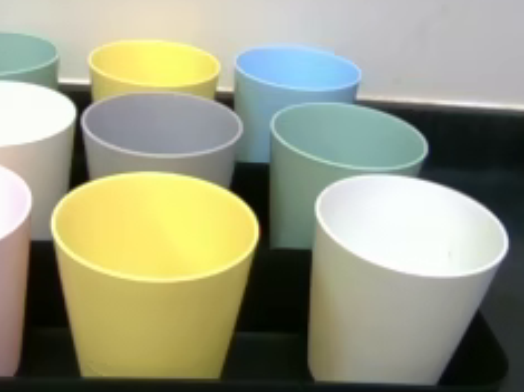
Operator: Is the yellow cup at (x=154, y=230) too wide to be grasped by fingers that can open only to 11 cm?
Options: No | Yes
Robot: No
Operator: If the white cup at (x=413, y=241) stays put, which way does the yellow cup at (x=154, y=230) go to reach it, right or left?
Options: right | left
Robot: right
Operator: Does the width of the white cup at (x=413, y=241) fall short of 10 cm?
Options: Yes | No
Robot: Yes
